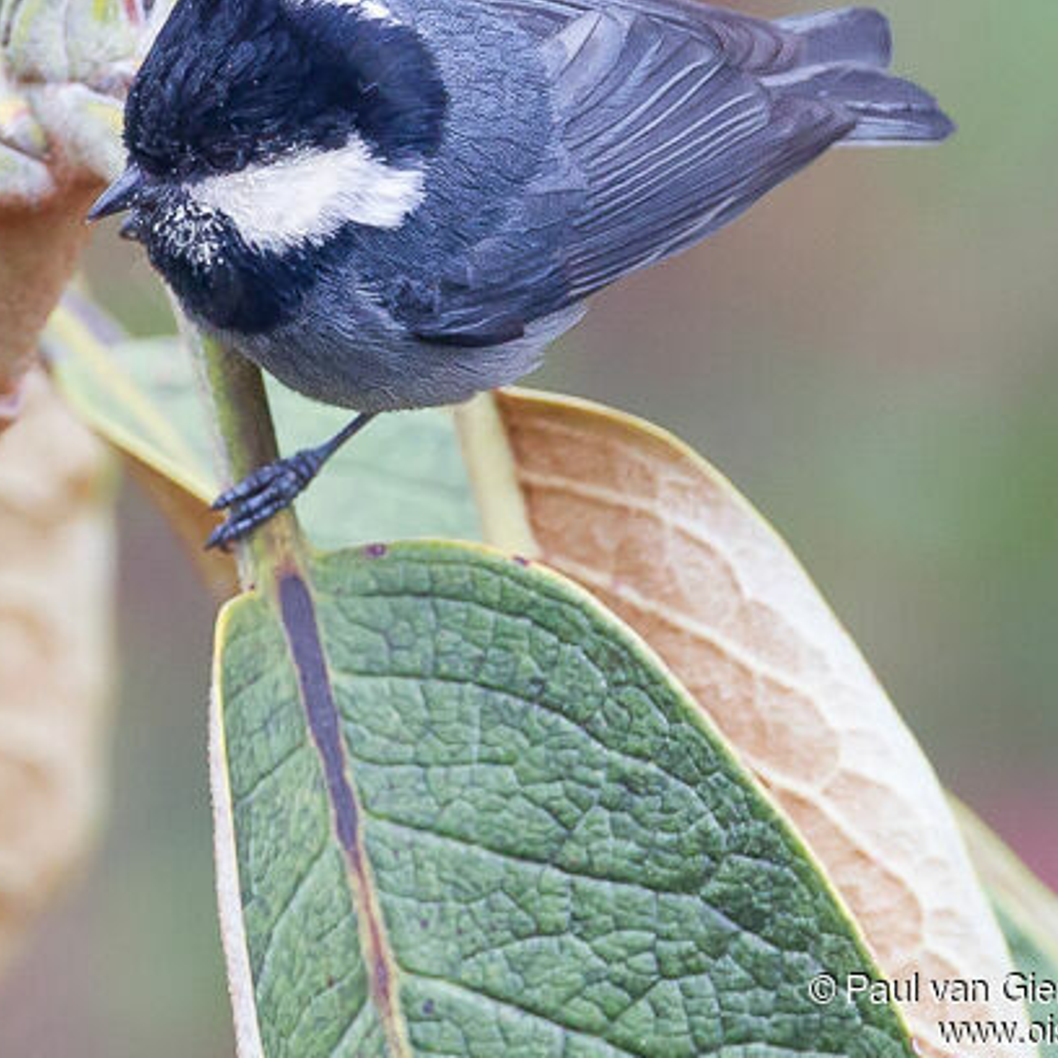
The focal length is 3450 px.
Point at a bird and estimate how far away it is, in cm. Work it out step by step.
Position in the image: (457, 162)
Endpoints: (92, 216), (924, 92)
Size in the image = √((924 − 92)² + (216 − 92)²) = 841 px
True size ≈ 10.3 cm
Depth = focal length × true size ÷ size in the image = 3450 × 10.3 ÷ 841 = 42.3 cm
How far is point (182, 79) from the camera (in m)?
0.392
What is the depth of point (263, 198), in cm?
41.8
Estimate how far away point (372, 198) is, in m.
0.426
